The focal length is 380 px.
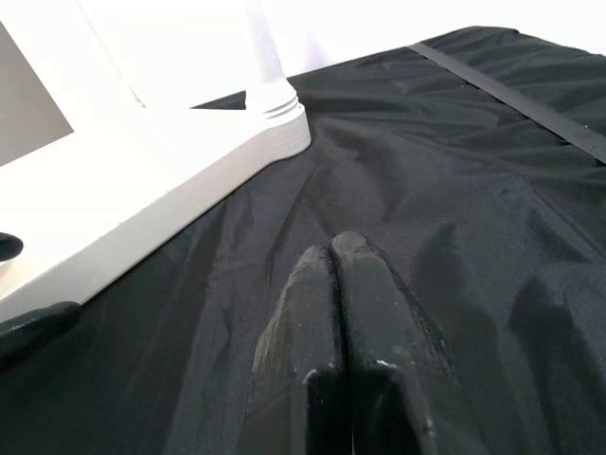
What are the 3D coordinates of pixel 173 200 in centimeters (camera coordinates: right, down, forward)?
(-9.7, -1.7, 28.7)

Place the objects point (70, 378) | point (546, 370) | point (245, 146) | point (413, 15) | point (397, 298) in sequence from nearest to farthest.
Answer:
point (397, 298)
point (546, 370)
point (70, 378)
point (245, 146)
point (413, 15)

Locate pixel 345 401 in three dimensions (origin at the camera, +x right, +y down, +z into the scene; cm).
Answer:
(0.7, 2.8, 6.0)

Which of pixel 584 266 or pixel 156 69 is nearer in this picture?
pixel 584 266

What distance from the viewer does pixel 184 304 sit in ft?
0.750

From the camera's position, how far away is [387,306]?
0.065 m

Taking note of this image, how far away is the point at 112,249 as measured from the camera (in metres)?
0.264

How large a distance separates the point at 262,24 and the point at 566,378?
0.290 metres

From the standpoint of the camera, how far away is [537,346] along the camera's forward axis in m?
0.155

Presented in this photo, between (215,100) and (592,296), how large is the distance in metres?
0.533

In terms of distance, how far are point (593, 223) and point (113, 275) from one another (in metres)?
0.292

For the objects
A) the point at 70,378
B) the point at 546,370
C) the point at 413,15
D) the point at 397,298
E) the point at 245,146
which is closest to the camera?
the point at 397,298

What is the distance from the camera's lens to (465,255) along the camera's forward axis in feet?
0.653

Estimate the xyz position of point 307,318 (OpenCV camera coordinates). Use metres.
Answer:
(0.001, 0.016, 0.064)

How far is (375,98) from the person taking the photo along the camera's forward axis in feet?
1.292

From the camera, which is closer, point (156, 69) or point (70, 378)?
point (70, 378)

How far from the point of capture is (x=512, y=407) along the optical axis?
139 mm

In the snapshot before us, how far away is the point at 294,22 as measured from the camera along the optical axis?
1.755 feet

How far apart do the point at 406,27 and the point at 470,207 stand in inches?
16.00

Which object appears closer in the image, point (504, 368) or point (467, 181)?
point (504, 368)

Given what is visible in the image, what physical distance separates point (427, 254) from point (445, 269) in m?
0.014

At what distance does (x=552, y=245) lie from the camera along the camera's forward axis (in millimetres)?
190

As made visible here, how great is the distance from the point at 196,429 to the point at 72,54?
58.4 cm
